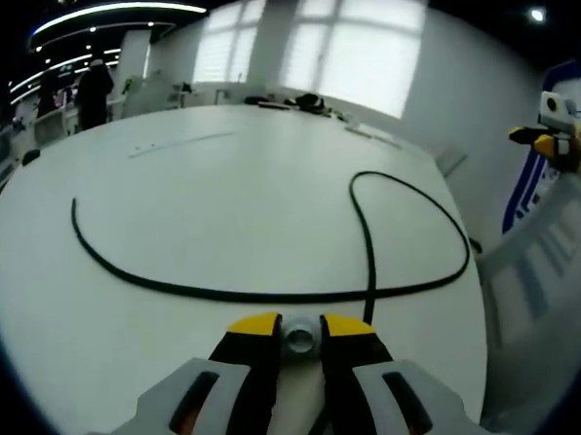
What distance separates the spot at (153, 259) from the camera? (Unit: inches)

roughly 5.5 in

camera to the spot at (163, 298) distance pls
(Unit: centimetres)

roughly 11.7 cm

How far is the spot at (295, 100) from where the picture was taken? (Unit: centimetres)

roughly 139.1 cm

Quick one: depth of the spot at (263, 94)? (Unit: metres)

roughly 1.453 m

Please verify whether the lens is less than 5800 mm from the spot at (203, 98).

yes

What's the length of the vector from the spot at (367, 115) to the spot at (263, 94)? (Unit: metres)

roughly 1.225 m

